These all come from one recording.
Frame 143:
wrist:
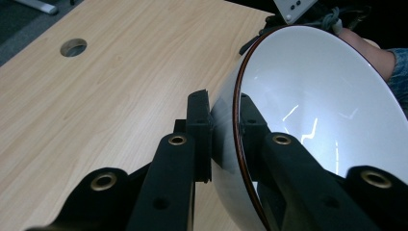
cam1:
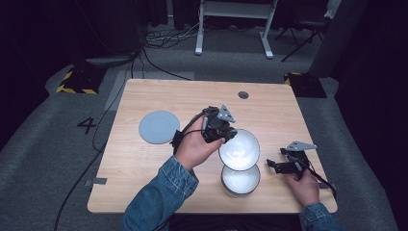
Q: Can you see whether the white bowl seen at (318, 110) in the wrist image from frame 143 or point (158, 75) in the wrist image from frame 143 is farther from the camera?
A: point (158, 75) in the wrist image from frame 143
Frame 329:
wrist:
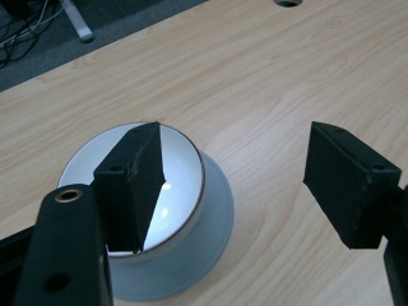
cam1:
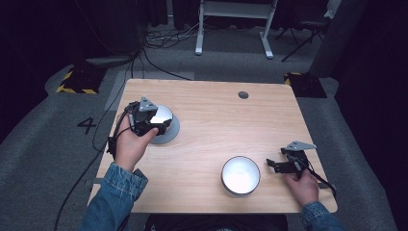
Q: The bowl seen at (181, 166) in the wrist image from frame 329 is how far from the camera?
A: 8.2 in
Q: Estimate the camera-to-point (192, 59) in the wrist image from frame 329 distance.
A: 15.6 in
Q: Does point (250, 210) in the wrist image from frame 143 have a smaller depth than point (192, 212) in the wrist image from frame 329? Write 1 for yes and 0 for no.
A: 1
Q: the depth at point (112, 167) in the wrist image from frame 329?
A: 3.1 in
